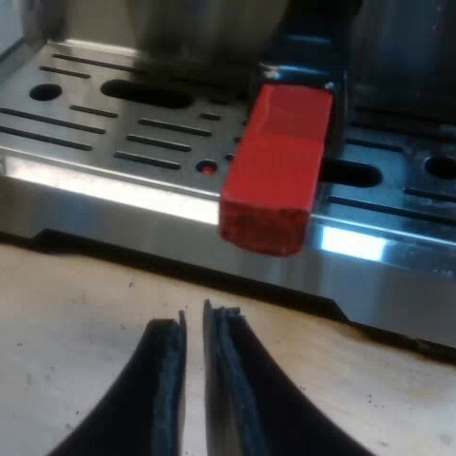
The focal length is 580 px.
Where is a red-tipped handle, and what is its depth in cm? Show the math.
Position in the image: (277, 166)
Endpoints: (234, 154), (319, 178)
Size in the image = sqrt((319 - 234)^2 + (178 - 154)^2) = 88 px
Actual size: about 2.2 cm
Distance from the camera = focal length * actual size / size in the image = 580 * 2.2 / 88 = 14.5 cm
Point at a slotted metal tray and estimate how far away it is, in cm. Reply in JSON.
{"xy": [95, 133], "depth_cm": 31.4}
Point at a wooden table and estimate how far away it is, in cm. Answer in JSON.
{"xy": [20, 313], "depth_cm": 29.8}
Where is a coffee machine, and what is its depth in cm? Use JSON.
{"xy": [161, 223], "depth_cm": 27.8}
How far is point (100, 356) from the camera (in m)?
0.279
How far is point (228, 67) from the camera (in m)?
0.353
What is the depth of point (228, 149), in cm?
30.3
